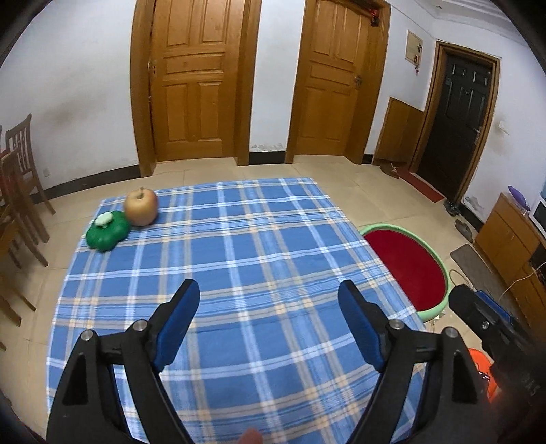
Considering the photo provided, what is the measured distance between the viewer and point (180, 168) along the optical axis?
68.20 inches

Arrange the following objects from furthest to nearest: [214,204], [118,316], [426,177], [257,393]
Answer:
[426,177]
[214,204]
[118,316]
[257,393]

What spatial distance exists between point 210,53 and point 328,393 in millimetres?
2047

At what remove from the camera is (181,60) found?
1.25 meters

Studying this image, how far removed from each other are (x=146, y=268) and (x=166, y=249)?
4.8 centimetres

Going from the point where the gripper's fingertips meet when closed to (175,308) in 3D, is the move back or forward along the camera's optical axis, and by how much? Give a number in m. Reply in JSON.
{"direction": "back", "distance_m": 0.047}

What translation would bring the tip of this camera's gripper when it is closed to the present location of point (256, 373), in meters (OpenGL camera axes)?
(-0.015, -0.121, -0.052)

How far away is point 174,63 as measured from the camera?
124.8cm

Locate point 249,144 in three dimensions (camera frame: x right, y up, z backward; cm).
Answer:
(-18.8, 70.9, -173.1)

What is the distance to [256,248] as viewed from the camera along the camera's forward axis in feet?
1.08

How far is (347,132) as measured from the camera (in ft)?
7.12

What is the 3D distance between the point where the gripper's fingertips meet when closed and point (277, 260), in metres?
0.18

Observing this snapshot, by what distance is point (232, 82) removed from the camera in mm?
1486

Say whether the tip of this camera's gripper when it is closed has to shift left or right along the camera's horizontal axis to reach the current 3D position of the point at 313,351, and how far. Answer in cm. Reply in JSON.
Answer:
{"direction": "right", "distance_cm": 4.9}

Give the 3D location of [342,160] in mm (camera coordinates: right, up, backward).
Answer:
(829, 762, -2245)

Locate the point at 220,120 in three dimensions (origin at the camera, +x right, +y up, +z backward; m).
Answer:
(-0.456, 0.958, -1.699)

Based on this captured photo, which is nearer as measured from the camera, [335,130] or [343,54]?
[343,54]

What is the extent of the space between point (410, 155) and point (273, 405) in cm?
312.4

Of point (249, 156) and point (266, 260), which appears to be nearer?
point (266, 260)

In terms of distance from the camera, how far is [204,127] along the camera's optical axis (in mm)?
1713

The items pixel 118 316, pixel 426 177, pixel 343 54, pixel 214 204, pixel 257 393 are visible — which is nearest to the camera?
pixel 257 393

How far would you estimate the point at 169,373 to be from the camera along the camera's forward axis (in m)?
0.17

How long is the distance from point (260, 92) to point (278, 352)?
1.74 m

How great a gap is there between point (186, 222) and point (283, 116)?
161.7 cm

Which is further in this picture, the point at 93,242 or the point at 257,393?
the point at 93,242

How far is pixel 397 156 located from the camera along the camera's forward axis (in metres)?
2.29

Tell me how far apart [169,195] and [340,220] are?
367 millimetres
